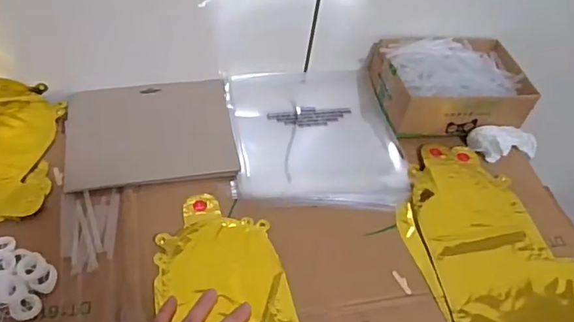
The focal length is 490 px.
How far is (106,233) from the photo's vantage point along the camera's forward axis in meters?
0.512

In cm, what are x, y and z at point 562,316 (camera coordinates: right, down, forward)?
(28.1, 15.9, 51.5)

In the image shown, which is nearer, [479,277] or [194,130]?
[479,277]

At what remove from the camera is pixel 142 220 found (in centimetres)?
53.0

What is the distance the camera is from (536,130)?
56.09 inches

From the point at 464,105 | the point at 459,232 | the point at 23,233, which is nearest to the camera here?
the point at 23,233

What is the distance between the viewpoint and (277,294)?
19.57 inches

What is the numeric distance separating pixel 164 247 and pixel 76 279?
89 millimetres

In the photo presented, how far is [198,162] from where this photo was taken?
0.688 metres

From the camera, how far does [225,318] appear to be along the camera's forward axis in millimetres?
466

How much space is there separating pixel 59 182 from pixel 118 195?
0.071 m

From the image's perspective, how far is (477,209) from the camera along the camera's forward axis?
58.7cm

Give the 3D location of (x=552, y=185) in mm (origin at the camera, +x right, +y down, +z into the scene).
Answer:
(765, 70, 1450)

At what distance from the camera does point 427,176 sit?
23.78 inches

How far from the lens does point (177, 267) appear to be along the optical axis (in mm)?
499

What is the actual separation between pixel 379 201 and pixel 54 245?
0.359 metres

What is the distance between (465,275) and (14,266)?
45.7cm

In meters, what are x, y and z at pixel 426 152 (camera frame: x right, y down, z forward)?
(0.179, -0.011, 0.639)

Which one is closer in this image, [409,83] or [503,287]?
[503,287]

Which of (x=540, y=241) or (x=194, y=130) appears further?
(x=194, y=130)

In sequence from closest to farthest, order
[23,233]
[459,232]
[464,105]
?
[23,233] → [459,232] → [464,105]

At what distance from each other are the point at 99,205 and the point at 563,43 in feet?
4.217

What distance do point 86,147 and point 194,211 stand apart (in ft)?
0.602
